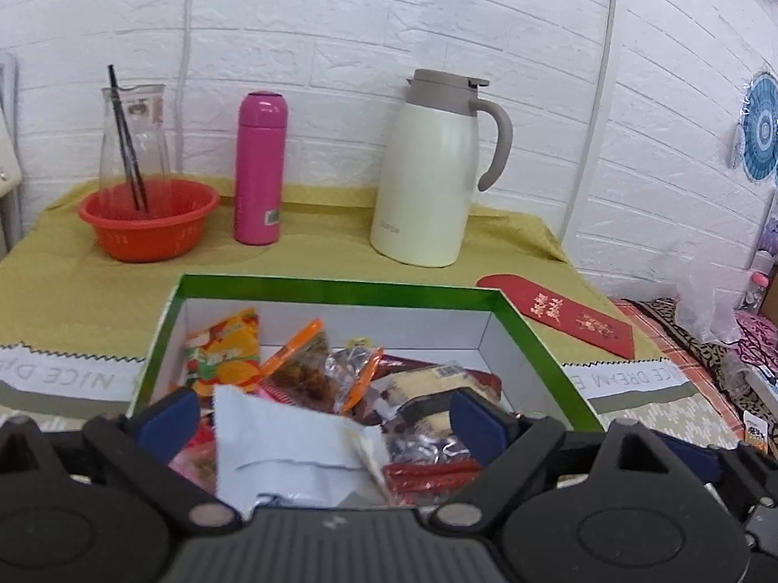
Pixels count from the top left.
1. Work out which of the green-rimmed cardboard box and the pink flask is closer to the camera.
green-rimmed cardboard box
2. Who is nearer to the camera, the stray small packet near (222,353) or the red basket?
stray small packet
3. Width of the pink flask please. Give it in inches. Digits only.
2.4
